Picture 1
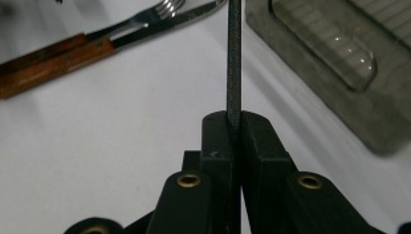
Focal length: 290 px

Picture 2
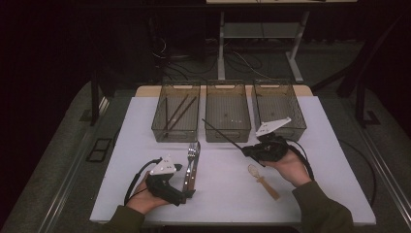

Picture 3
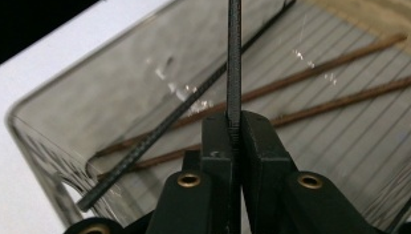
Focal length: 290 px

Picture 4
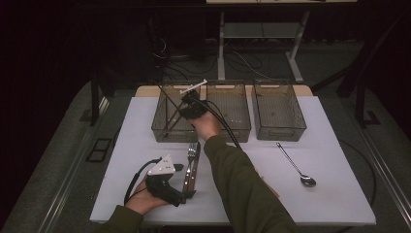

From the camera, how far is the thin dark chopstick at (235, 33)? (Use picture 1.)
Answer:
It's 0.099 m away.
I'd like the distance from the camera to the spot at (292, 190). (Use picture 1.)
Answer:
It's 0.067 m away.
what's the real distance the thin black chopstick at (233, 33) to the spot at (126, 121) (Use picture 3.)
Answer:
The distance is about 0.134 m.
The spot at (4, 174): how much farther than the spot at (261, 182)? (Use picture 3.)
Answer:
by 0.137 m
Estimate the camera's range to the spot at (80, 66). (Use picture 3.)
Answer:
Looks like 0.157 m.
